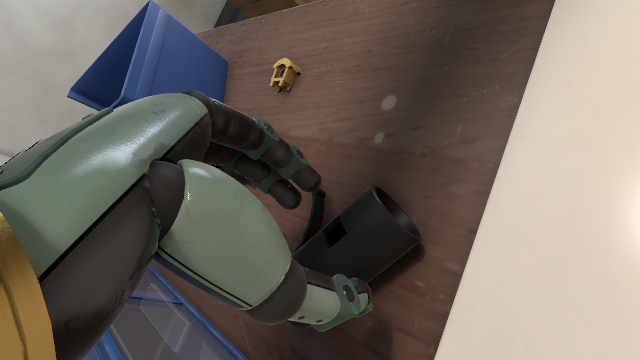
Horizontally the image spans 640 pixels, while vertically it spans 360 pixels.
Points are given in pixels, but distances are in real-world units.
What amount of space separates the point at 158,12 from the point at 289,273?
1.028 feet

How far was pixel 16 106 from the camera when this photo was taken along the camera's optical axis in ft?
5.957

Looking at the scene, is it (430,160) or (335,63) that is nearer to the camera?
(430,160)

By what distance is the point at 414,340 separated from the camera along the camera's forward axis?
15.4 cm

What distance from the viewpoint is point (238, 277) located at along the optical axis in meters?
0.081

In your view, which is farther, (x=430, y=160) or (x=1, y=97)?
(x=1, y=97)

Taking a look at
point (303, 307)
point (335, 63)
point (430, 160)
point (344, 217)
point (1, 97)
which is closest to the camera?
point (303, 307)

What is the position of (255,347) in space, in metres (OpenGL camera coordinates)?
(-0.038, -0.099, -0.209)

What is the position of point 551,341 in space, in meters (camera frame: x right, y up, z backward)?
(0.072, -0.051, -0.111)

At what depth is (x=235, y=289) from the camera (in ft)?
0.270

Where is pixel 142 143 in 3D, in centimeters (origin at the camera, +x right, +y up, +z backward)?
(-3.8, 0.8, -7.6)

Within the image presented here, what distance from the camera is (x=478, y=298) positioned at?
12.8 centimetres

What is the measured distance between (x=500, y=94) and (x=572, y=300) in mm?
100

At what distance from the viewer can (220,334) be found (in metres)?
0.227

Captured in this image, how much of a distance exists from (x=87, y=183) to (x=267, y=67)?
282 millimetres

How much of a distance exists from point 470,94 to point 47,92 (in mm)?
2337

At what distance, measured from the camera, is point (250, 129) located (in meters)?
0.137

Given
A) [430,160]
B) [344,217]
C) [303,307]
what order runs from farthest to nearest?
1. [430,160]
2. [344,217]
3. [303,307]

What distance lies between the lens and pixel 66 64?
75.83 inches

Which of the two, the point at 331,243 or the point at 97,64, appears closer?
the point at 331,243

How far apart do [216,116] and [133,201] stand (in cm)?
6.1

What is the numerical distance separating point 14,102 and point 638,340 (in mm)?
2416

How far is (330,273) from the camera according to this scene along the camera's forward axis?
158mm
